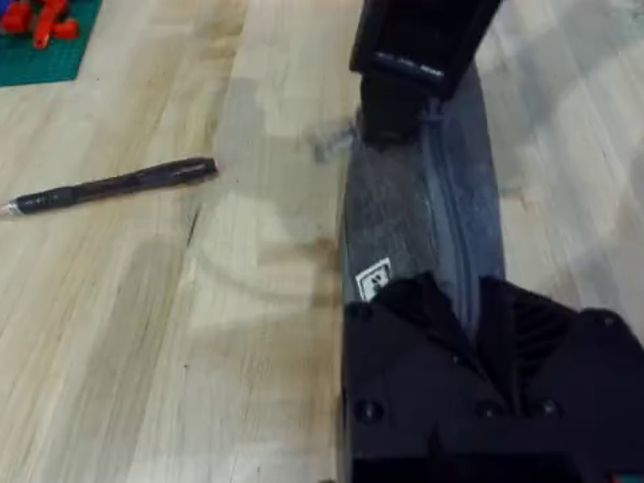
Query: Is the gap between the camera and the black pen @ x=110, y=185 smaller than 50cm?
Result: yes
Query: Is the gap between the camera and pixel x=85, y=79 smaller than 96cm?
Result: yes
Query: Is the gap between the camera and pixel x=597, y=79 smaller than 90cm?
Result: yes
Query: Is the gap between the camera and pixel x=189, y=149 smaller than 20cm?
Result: no
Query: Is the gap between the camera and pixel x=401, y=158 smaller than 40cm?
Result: yes
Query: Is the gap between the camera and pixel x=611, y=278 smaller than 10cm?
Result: no
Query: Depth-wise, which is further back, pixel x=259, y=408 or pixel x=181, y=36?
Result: pixel x=181, y=36
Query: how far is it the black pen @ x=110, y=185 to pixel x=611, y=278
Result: 31.4cm
